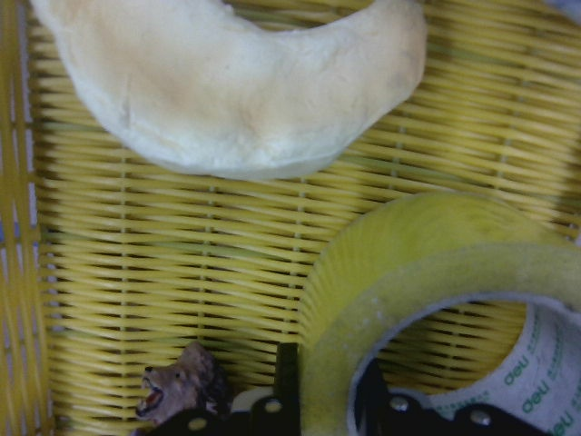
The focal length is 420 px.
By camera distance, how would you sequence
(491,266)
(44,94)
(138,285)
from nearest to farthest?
(491,266) < (44,94) < (138,285)

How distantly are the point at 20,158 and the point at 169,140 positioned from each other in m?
0.077

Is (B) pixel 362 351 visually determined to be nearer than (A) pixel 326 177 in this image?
Yes

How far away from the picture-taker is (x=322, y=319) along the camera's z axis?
0.117m

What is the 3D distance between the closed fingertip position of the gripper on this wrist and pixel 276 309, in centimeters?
3.0

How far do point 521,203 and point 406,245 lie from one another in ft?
0.229

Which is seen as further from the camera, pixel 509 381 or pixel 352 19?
pixel 509 381

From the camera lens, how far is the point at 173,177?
155 millimetres

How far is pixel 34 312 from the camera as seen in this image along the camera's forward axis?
0.167 meters

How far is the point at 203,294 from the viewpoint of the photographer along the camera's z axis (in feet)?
0.557

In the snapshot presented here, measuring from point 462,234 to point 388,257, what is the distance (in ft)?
0.065

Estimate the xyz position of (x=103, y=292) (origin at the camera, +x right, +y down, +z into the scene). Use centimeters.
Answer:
(-7.6, 3.0, 17.0)

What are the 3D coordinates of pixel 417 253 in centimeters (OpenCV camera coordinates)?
(3.2, 0.9, 10.7)

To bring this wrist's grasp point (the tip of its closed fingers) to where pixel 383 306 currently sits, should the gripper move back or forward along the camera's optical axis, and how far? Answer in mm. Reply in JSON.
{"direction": "back", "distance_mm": 53}

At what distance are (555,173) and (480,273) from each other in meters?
0.075

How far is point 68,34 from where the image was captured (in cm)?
10.2

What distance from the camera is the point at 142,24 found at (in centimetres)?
10.4

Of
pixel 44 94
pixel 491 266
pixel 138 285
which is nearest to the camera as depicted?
pixel 491 266

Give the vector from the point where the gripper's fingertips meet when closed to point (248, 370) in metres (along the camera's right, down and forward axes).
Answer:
(-0.031, 0.006, 0.019)

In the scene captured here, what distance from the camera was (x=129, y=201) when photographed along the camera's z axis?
15.9 centimetres

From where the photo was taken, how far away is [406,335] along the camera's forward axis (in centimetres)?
17.4

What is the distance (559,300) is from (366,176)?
0.072m

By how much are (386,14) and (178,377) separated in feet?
0.462

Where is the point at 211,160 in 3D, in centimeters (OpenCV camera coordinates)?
(-2.1, -1.6, 11.3)

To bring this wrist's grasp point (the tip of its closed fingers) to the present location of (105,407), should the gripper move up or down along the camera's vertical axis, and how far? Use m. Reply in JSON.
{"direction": "down", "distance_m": 0.025}

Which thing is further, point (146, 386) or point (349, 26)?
point (146, 386)

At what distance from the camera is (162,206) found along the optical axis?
15.9cm
